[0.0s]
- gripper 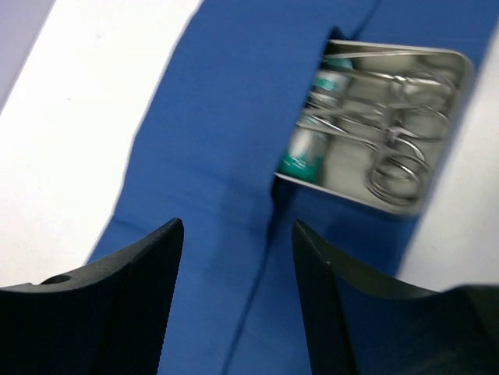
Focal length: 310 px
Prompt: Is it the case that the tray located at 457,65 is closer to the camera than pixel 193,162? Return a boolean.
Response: True

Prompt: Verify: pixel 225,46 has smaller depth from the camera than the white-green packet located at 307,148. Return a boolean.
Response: False

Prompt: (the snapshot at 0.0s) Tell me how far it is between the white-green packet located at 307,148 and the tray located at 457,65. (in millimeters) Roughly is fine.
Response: Looks like 84 millimetres.

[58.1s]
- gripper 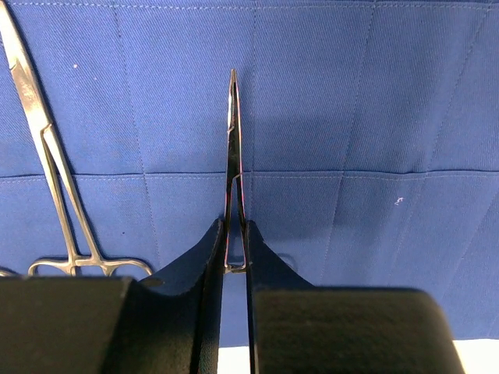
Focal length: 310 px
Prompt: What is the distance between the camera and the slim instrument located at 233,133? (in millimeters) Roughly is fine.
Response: I'd say 126 millimetres.

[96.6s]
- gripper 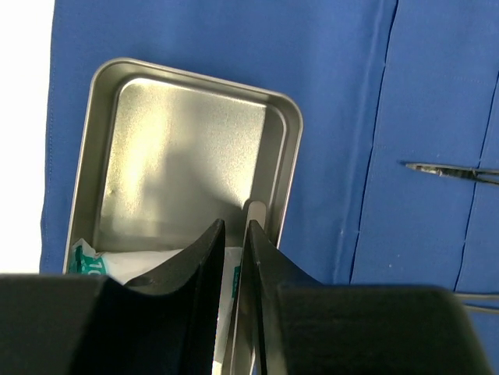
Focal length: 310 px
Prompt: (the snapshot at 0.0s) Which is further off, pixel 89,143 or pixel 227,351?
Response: I think pixel 89,143.

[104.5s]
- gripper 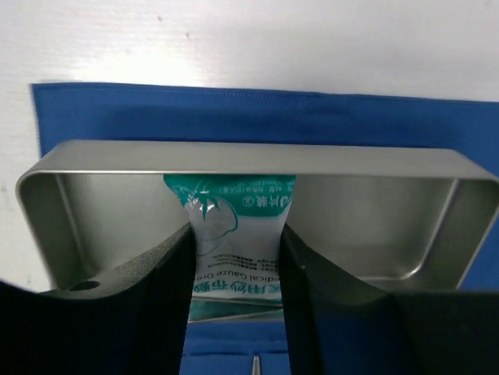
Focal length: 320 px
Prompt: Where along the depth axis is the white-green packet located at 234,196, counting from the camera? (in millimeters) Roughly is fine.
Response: Roughly 128 millimetres.

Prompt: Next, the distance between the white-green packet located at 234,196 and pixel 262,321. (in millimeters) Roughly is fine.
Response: Straight line: 111 millimetres.

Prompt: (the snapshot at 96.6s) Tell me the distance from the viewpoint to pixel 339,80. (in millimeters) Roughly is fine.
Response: Pixel 339,80 sits about 157 millimetres away.

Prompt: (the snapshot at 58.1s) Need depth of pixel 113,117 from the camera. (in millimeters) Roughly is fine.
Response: That's 121 millimetres.

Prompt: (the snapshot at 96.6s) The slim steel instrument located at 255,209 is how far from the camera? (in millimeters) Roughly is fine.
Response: The depth is 155 millimetres.

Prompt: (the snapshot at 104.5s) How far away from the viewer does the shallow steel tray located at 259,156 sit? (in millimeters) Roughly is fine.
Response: Approximately 143 millimetres.

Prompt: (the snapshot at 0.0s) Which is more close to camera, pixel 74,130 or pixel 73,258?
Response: Pixel 73,258 is nearer the lens.

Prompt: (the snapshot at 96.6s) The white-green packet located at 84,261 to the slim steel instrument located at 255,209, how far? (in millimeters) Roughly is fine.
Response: Close to 83 millimetres.

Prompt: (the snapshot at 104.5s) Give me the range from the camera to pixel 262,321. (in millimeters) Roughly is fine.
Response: The camera is 201 millimetres from pixel 262,321.

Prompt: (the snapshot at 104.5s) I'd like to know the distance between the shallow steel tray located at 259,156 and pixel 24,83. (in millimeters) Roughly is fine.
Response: I get 131 millimetres.

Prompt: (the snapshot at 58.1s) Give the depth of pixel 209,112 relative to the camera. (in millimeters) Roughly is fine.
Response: Approximately 122 millimetres.

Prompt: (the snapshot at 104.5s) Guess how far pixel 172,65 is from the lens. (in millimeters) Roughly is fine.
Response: Depth: 167 millimetres.

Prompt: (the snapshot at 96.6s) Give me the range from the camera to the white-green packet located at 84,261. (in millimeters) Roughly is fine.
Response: About 139 millimetres from the camera.

